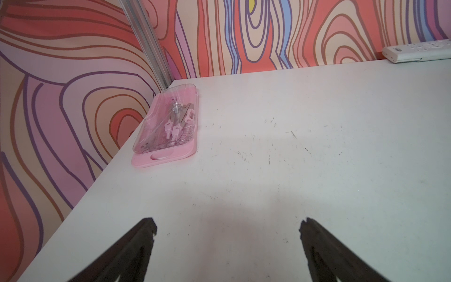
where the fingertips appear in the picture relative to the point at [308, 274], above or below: above
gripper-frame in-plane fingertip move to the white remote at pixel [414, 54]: right: 34.7 centimetres, up: 8.6 centimetres
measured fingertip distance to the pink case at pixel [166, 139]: 21.3 centimetres
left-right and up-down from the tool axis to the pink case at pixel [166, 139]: left: 10.4 centimetres, down: 3.8 centimetres
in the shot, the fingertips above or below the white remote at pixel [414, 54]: below
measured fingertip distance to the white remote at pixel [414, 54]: 44.4 centimetres
